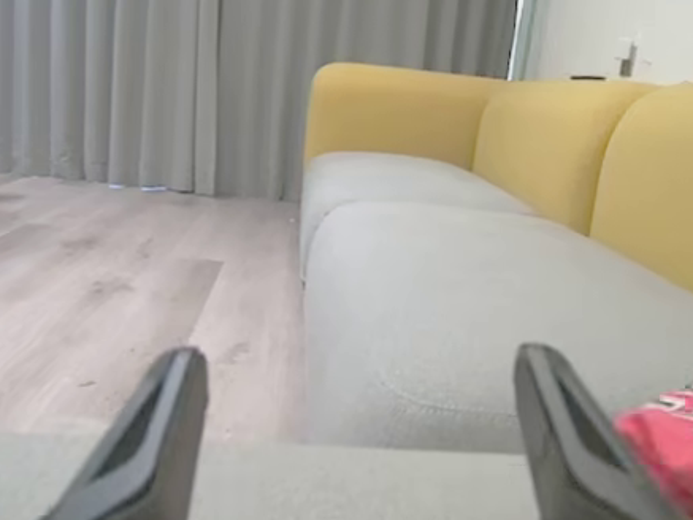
- Estimate the distance from the camera to point 187,300. Report lengths in meters. A rough figure will do.
- 2.0m.
- How far is point 484,167 from where the picture was taken (meters)? A rough figure will do.
- 2.7m.
- I'd like the distance from the camera to point 189,99. Report lengths in meters. A rough figure will do.
- 3.6m.
